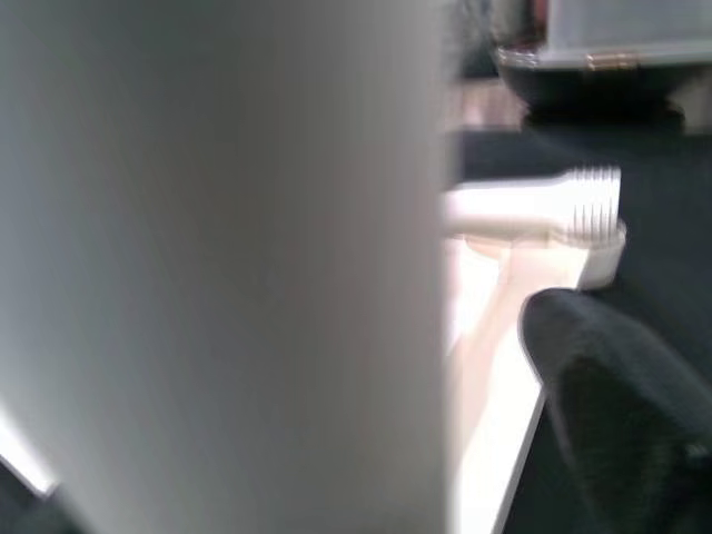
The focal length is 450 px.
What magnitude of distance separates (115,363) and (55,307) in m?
0.010

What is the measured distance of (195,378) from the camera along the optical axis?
0.191ft

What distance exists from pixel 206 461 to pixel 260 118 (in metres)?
0.046

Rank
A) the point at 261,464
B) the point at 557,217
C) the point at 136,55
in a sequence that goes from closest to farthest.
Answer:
the point at 136,55
the point at 261,464
the point at 557,217

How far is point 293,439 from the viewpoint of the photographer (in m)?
0.062

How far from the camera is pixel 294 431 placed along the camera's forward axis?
0.062m

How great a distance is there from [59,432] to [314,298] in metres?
0.039

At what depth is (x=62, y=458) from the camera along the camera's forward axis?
6.5 cm

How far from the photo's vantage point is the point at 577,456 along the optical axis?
0.064 metres

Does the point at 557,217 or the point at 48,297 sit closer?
the point at 48,297

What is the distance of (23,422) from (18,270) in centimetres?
2.8

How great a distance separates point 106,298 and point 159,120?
0.023 m

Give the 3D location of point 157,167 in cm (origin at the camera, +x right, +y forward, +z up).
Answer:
(-2.2, 4.9, 1.0)

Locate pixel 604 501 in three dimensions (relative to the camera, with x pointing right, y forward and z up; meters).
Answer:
(0.034, 0.061, -0.032)

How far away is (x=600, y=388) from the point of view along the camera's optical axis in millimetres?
60

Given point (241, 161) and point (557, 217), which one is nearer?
point (241, 161)

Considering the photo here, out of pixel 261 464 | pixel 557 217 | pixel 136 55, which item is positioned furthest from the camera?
pixel 557 217

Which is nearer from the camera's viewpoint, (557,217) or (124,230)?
(124,230)

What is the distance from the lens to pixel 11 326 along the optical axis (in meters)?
0.060

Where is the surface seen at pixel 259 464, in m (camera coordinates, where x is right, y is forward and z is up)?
(-0.014, 0.064, -0.029)

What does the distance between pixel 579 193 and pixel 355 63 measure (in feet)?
0.881

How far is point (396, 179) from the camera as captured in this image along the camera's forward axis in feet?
0.180

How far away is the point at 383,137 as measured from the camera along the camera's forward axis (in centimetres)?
5.2
